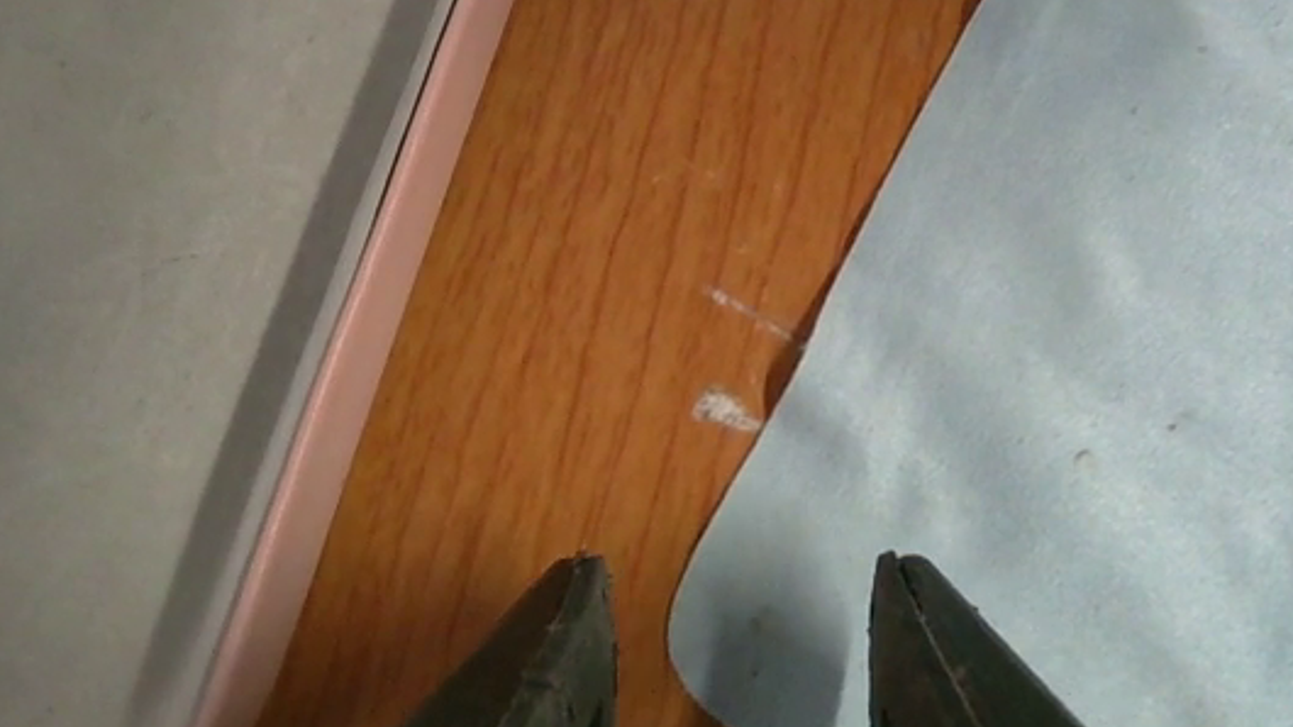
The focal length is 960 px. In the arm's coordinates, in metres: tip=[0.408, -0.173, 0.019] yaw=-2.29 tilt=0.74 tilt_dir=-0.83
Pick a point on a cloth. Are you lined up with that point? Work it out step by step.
Cloth: at (1162, 357)
Spot straight below the gripper: (734, 614)
Offset right in the image ~ 0.052 m
Offset up in the image ~ 0.030 m
Image right, in the arm's axes = (cos(yaw), sin(yaw)) = (cos(-2.29), sin(-2.29)) = (-0.659, -0.752)
Image up, in the arm's axes = (-sin(yaw), cos(yaw)) = (0.752, -0.659)
Move = offset right * image right + offset up * image up = 0.052 * (-0.659, -0.752) + 0.030 * (0.752, -0.659) = (-0.012, -0.059) m
New position = tip + move = (0.408, -0.173) + (-0.012, -0.059) = (0.396, -0.232) m
Length of the move = sqrt((-0.012)**2 + (-0.059)**2) = 0.060 m
Lined up (within 0.02 m)? 0.060 >= 0.02, so no
